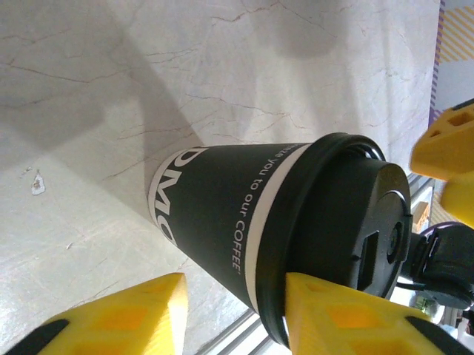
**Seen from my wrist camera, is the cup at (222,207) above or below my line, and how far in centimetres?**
1.4 cm up

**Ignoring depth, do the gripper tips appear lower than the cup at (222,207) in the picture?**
yes

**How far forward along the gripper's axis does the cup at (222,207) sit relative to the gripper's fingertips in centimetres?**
2.7 cm

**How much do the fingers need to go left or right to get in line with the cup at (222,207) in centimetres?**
0.5 cm to the left

